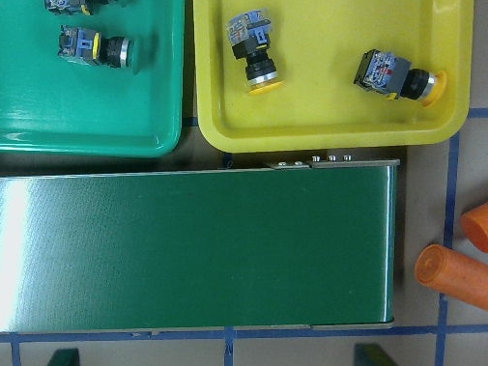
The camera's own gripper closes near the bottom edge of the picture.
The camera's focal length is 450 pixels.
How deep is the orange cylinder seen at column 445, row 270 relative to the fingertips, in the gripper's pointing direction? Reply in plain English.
287 mm.
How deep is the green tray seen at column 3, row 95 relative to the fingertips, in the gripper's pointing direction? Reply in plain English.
321 mm.
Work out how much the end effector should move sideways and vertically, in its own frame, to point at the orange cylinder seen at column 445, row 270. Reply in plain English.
It's 255 mm to the right and 46 mm down in the gripper's frame.
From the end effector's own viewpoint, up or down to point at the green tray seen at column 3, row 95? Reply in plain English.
Go up.
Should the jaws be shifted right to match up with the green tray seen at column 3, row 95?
No.
